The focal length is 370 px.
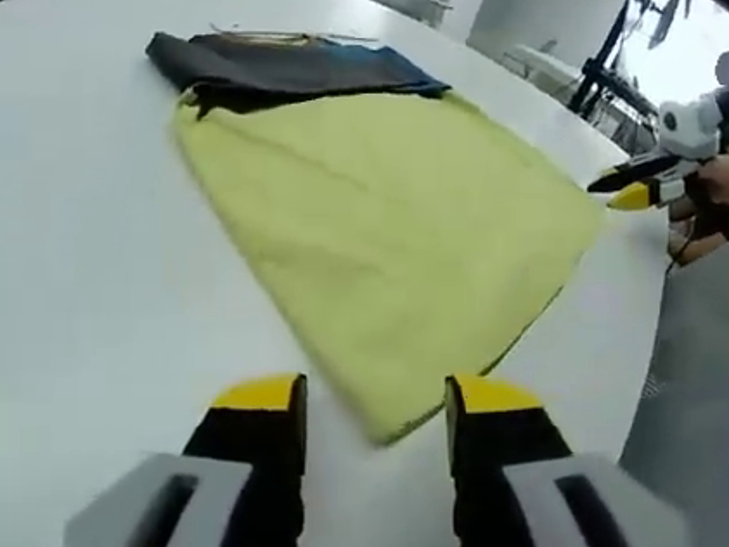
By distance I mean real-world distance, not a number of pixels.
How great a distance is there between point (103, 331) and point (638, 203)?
451 millimetres

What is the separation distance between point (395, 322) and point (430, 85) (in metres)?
0.34

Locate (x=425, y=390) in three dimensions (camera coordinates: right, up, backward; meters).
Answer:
(0.026, -0.051, -0.152)

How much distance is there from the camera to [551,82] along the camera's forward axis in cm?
194.7

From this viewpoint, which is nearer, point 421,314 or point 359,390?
point 359,390

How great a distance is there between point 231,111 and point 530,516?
11.58 inches

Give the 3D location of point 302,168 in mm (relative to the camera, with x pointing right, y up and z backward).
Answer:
(-41, 67, -227)

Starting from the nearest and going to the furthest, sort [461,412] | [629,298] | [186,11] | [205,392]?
[461,412]
[205,392]
[629,298]
[186,11]

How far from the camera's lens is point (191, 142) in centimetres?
21.3

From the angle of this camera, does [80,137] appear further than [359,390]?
Yes

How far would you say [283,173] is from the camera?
219 mm

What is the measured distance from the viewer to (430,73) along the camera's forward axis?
482mm

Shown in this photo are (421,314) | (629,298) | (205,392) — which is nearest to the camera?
(205,392)

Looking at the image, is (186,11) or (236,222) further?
(186,11)

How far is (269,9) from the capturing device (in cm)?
52.4

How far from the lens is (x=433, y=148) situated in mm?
302

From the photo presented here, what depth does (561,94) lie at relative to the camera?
6.276 feet

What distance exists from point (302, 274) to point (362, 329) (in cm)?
4.0

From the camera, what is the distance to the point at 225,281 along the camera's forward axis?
16.0cm

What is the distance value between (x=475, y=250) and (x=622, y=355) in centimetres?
13.7

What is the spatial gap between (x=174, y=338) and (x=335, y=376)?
68 millimetres

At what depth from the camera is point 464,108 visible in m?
0.40

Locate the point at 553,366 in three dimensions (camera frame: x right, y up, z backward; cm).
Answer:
(10.7, -5.6, -18.6)
